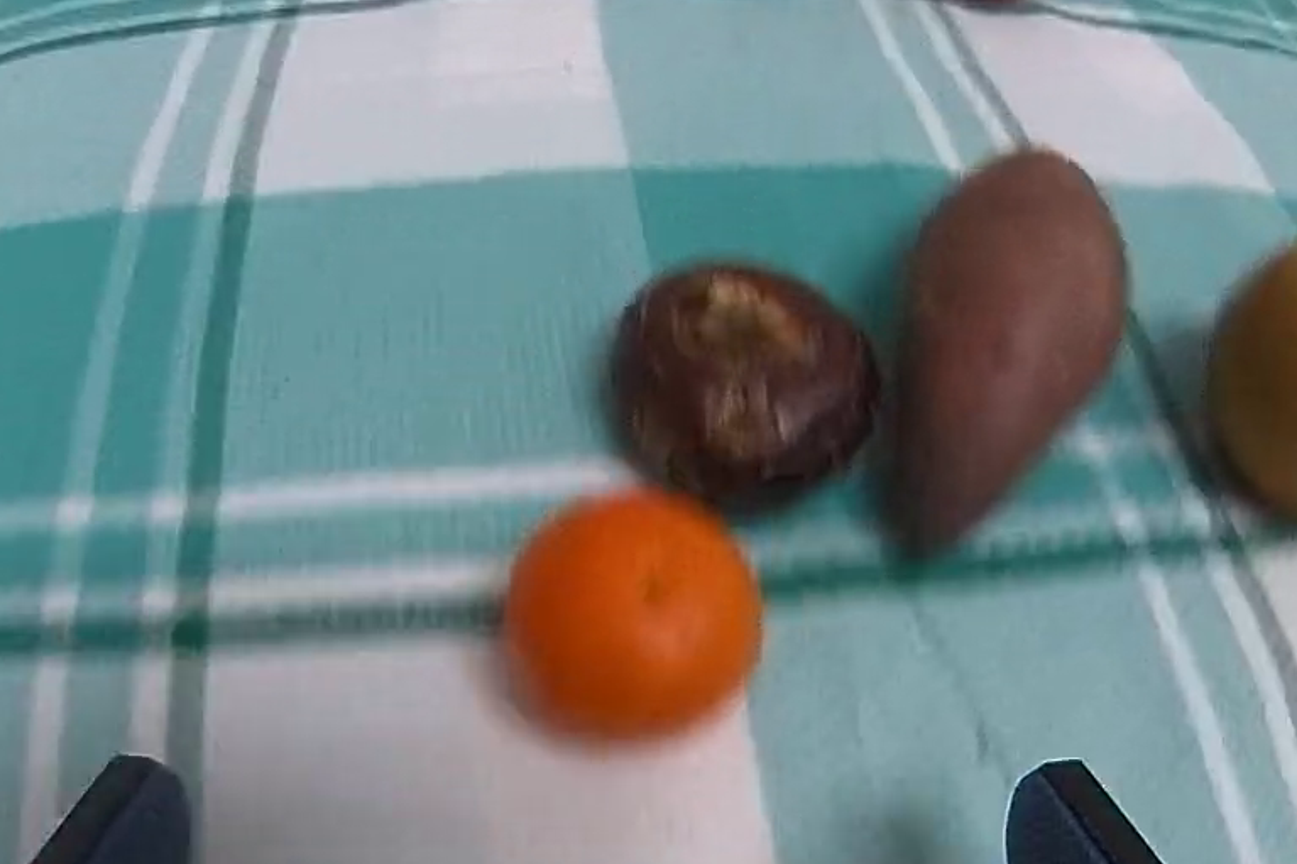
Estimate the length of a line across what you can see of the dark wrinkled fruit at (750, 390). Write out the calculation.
True span ≈ 4.1 cm
Opposite edges: (613, 349), (870, 427)
Span in pixels = √((870 − 613)² + (427 − 349)²) = 269 px
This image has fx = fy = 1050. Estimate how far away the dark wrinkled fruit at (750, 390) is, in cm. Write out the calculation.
Depth = focal length × true span / span in pixels = 1050 × 4.1 / 269 = 16.0 cm
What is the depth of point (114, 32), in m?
0.24
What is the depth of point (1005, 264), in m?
0.15
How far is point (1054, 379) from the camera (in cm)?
14.8
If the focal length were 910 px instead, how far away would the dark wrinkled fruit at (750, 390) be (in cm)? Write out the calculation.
Depth = focal length × true span / span in pixels = 910 × 4.1 / 269 = 13.9 cm
